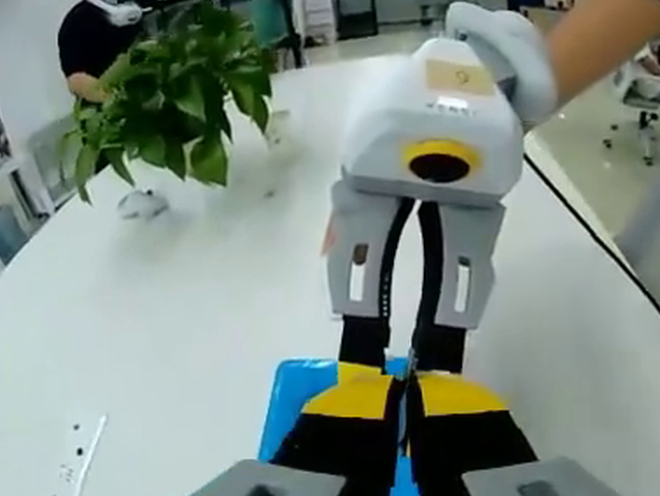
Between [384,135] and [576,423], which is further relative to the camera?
[576,423]

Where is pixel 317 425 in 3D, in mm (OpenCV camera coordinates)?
(-5, 43, 83)

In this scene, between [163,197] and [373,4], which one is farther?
[373,4]

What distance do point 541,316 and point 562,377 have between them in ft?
0.238

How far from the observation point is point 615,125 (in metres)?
2.157

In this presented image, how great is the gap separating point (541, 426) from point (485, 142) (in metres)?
0.236

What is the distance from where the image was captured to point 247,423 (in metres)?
0.295

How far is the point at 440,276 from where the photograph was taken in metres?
0.168

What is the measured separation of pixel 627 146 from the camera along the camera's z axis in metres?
1.876

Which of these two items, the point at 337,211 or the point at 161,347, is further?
the point at 161,347

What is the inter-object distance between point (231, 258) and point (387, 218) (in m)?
0.359

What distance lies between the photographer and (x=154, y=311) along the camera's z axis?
1.429 feet

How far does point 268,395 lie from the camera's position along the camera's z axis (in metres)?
0.316

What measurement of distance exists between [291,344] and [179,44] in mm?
451

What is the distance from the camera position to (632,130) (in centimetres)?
202.6

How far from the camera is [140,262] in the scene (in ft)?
1.750

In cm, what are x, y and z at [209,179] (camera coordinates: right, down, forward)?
(-18.1, -9.5, 51.9)

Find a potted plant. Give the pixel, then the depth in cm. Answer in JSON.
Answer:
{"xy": [175, 102], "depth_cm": 42.1}

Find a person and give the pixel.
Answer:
(98,41)
